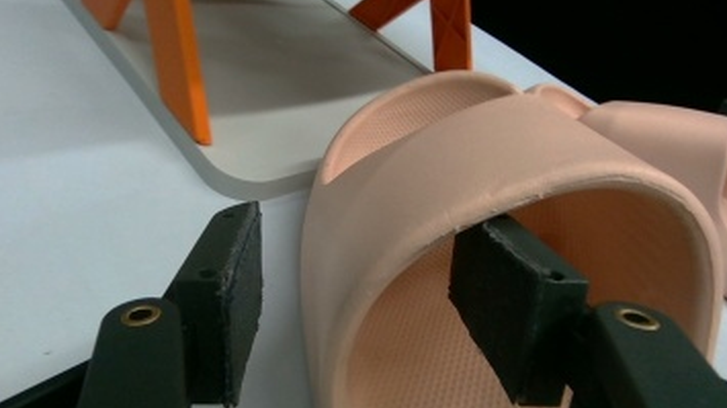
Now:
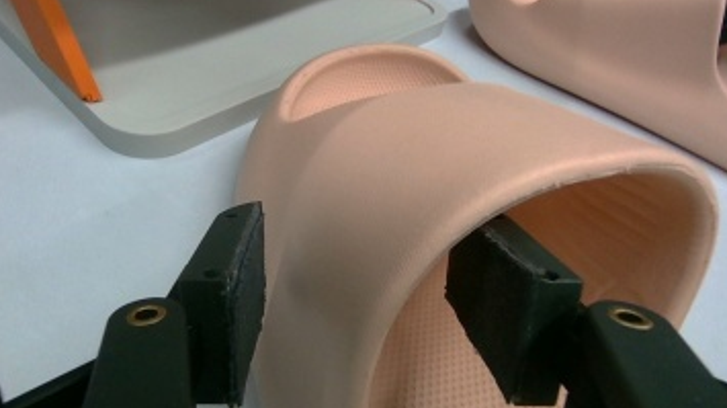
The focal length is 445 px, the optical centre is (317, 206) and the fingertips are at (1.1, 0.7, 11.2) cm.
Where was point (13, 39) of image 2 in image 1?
[140, 84]
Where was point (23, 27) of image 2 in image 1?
[156, 75]
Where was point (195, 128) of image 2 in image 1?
[283, 181]
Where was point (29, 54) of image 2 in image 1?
[153, 98]
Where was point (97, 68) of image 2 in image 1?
[210, 118]
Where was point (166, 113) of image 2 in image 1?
[261, 165]
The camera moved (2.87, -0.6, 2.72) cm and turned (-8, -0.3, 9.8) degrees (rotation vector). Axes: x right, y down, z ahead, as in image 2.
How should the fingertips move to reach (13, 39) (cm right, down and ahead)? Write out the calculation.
In image 1: (140, 84)
Lens distortion: small
Without the rotation = (140, 84) rotated by (8, 0.3, -9.8) degrees = (110, 49)
Disparity in x = 110 - 13 = 97 px
Pixels from centre = 110 - 317 = -207 px
Depth = (focal length * move right - pixels from centre * move ahead) / disparity = (445 * 2.87 - (-207) * 2.72) / 97 = (1277.15 - (-563.04)) / 97 = 1840.19 / 97 = 19.0 cm
Right of the camera = (x - centre x) * depth / focal length = (13 - 317) * 19.0 / 445 = -13.0 cm
Down from the camera = (y - centre y) * depth / focal length = (39 - 206) * 19.0 / 445 = -7.1 cm
Offset = (right, down, depth) - fingertips = (-13.0, -7.1, 19.0) - (1.1, 0.7, 11.2) = (-14.1, -7.8, 7.8) cm
Would the fingertips close on that exact spot? no
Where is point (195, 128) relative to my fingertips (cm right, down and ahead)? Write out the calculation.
In image 1: (283, 181)
Lens distortion: small
Without the rotation = (283, 181) rotated by (8, 0.3, -9.8) degrees = (276, 124)
Disparity in x = 276 - 195 = 81 px
Pixels from centre = 276 - 317 = -41 px
Depth = (focal length * move right - pixels from centre * move ahead) / disparity = (445 * 2.87 - (-41) * 2.72) / 81 = (1277.15 - (-111.52)) / 81 = 1388.67 / 81 = 17.1 cm
Right of the camera = (x - centre x) * depth / focal length = (195 - 317) * 17.1 / 445 = -4.7 cm
Down from the camera = (y - centre y) * depth / focal length = (128 - 206) * 17.1 / 445 = -3.0 cm
Offset = (right, down, depth) - fingertips = (-4.7, -3.0, 17.1) - (1.1, 0.7, 11.2) = (-5.8, -3.7, 5.9) cm
Would the fingertips close on that exact spot? no
